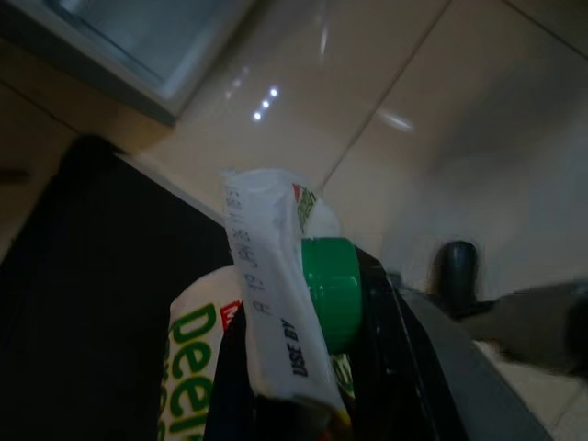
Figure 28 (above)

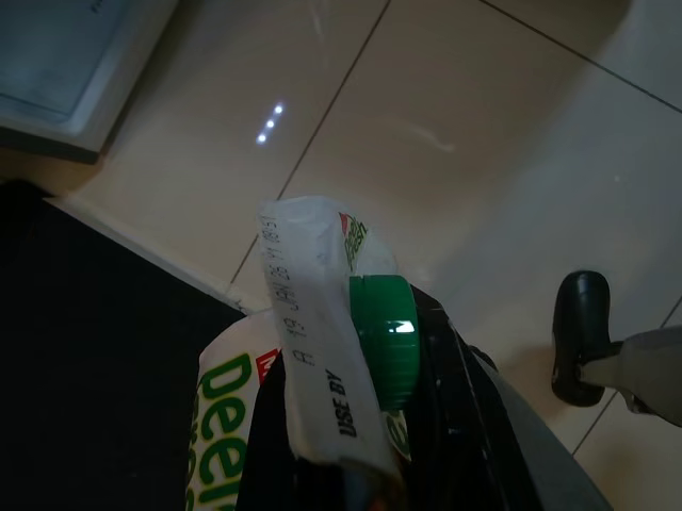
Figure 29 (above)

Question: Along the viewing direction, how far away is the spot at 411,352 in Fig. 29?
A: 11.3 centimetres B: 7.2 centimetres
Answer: B: 7.2 centimetres

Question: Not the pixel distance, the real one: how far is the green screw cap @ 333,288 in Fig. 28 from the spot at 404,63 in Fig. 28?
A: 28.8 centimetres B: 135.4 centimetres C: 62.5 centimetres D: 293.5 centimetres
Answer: C: 62.5 centimetres

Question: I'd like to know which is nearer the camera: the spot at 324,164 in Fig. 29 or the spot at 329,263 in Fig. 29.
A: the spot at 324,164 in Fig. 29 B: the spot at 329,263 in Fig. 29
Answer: B: the spot at 329,263 in Fig. 29

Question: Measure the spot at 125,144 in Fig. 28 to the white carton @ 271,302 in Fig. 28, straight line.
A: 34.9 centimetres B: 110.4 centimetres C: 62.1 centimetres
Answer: C: 62.1 centimetres

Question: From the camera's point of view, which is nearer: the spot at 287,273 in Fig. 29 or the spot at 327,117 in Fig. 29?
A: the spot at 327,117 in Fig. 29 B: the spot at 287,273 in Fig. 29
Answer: B: the spot at 287,273 in Fig. 29

